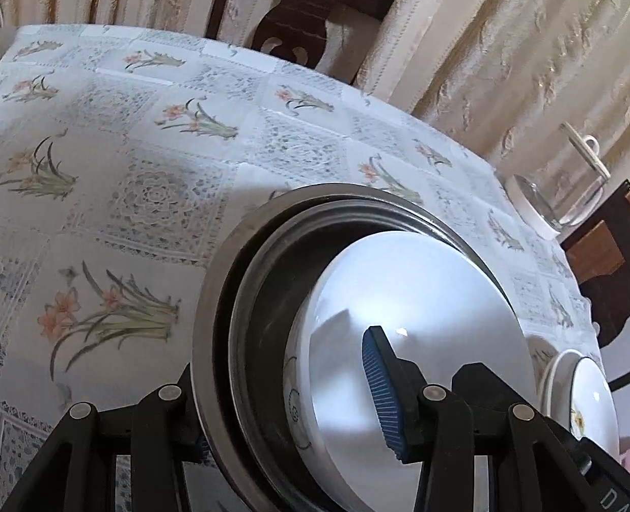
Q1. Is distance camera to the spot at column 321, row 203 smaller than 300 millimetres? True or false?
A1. True.

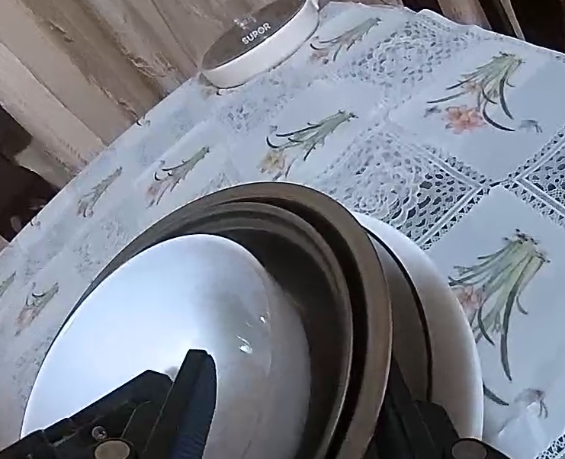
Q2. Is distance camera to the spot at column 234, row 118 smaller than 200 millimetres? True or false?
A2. False.

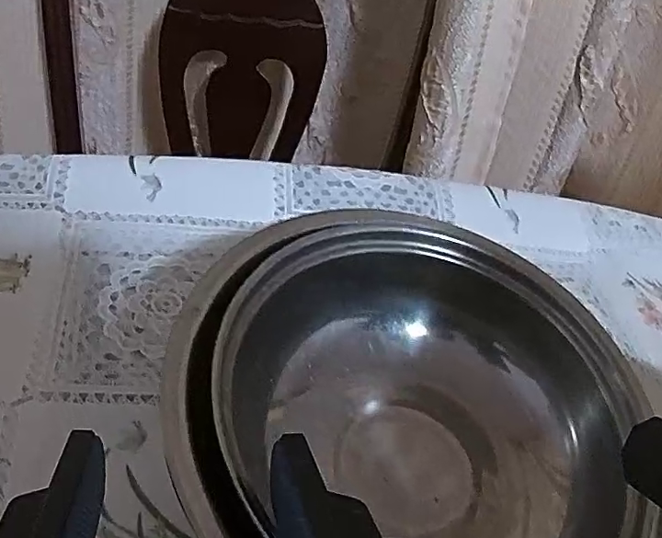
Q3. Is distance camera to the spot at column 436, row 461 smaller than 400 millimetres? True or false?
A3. True.

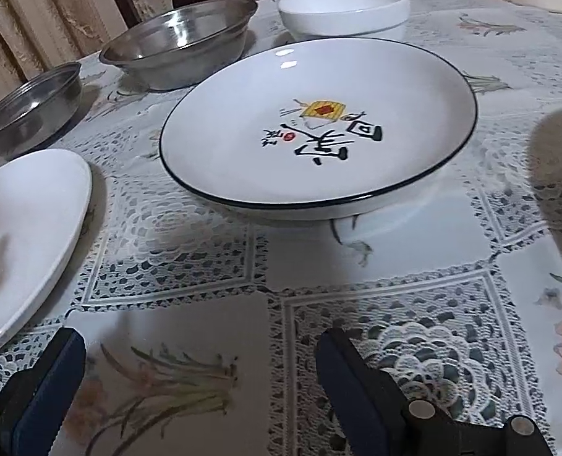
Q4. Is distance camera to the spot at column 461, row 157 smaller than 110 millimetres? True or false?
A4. False.

